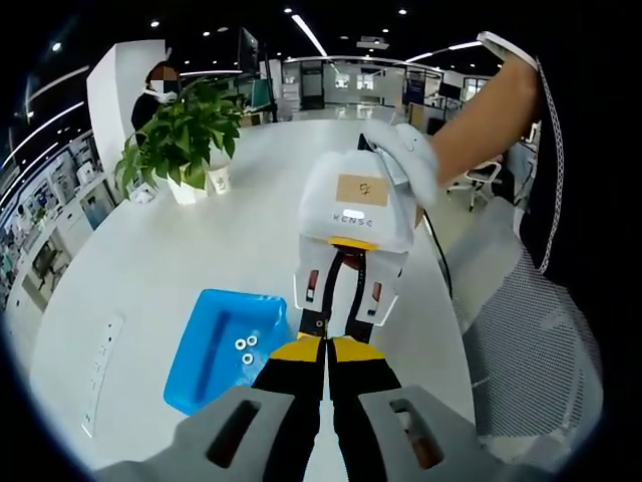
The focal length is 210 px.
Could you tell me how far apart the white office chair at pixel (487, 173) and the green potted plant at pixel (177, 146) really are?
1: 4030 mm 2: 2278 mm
2
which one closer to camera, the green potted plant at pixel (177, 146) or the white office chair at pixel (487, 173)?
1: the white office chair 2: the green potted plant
2
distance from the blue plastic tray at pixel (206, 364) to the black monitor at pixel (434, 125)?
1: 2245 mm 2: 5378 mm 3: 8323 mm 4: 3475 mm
2
